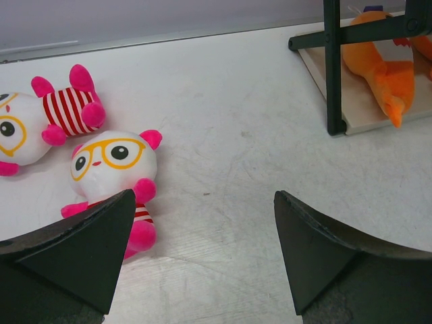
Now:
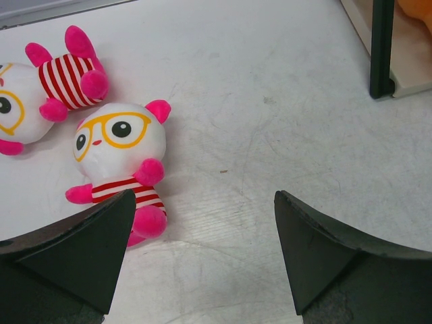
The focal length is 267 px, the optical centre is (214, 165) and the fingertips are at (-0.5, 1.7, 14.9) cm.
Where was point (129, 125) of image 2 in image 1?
[126, 149]
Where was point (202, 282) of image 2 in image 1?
[186, 295]
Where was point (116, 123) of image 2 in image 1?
[115, 147]
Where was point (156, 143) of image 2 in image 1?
[149, 166]
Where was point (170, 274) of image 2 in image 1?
[156, 288]
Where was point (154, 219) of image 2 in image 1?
[147, 231]
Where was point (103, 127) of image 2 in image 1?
[103, 151]
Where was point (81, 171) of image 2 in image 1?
[76, 191]
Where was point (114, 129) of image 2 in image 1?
[113, 152]
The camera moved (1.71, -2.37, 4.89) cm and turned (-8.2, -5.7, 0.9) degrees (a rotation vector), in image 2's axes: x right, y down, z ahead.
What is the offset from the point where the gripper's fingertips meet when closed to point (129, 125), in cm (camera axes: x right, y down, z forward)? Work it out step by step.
Match in image 1: (126, 149)
Lens distortion: small
With the camera's turn undone = (126, 149) rotated by (8.2, 5.7, -0.9) degrees = (153, 112)
Shift in x = 153 - 129 = 24 px
Pixels from centre = 153 - 214 = -61 px
Depth = (focal length × move right - pixels from centre × move ahead) / shift = (267 × 1.71 - (-61) × 4.89) / 24 = (456.57 - (-298.29)) / 24 = 754.86 / 24 = 31.5 cm
Right of the camera = (x - centre x) × depth / focal length = (129 - 214) × 31.5 / 267 = -10.0 cm
Down from the camera = (y - centre y) × depth / focal length = (125 - 165) × 31.5 / 267 = -4.7 cm
From the fingertips = (right, down, depth) - fingertips = (-10.0, -4.7, 31.5) - (-0.5, 1.7, 14.9) = (-9.5, -6.4, 16.6) cm
Would the fingertips close on that exact spot? no
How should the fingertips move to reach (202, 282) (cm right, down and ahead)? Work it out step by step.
Match in image 1: (186, 295)
Lens distortion: small
With the camera's turn undone = (186, 295) rotated by (8.2, 5.7, -0.9) degrees = (215, 250)
Shift in y = 250 - 282 = -32 px
Pixels from centre = 250 - 165 = 85 px
Depth = (focal length × move down - pixels from centre × move ahead) / shift = (267 × (-2.37) - 85 × 4.89) / (-32) = (-632.79 - 415.65) / (-32) = -1048.44 / (-32) = 32.8 cm
Right of the camera ≈ -1.5 cm
Down from the camera ≈ 14.6 cm
From the fingertips = (right, down, depth) - fingertips = (-1.5, 14.6, 32.8) - (-0.5, 1.7, 14.9) = (-1.0, 12.9, 17.9) cm
Would the fingertips close on that exact spot? no
